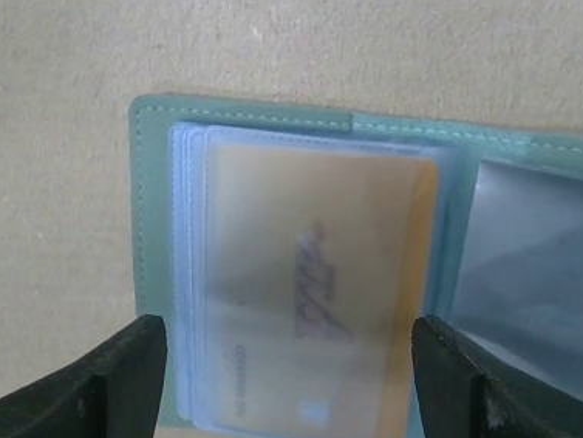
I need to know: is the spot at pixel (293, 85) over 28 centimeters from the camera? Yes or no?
No.

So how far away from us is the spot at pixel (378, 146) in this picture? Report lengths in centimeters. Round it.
Roughly 16 centimeters.

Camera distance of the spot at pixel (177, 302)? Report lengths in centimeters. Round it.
Roughly 18 centimeters.

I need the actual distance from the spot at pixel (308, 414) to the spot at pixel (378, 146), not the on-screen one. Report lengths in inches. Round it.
Roughly 3 inches.

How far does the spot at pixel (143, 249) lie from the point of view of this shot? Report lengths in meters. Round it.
Roughly 0.18 meters.

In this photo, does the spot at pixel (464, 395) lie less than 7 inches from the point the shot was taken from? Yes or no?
Yes.

